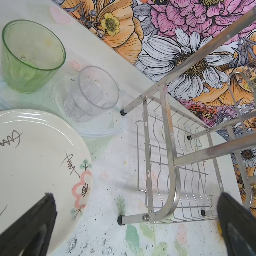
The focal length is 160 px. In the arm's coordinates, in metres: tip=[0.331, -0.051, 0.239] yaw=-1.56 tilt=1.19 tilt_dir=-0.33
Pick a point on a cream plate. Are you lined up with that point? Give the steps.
Cream plate: pixel (5, 171)
Spot straight below the gripper: (31, 221)
Offset right in the picture ≈ -0.052 m
Offset up in the picture ≈ 0.054 m
Picture right, in the arm's axes = (cos(yaw), sin(yaw)) = (cos(-1.56), sin(-1.56)) = (0.011, -1.000)
Picture up, in the arm's axes = (-sin(yaw), cos(yaw)) = (1.000, 0.011)
Move = offset right × picture right + offset up × picture up = -0.052 × (0.011, -1.000) + 0.054 × (1.000, 0.011) = (0.053, 0.053) m
New position = tip + move = (0.331, -0.051) + (0.053, 0.053) = (0.384, 0.002) m
Distance to move = √(0.053² + 0.053²) = 0.075 m
Lined up (within 0.02 m)? 0.075 ≥ 0.02, so no
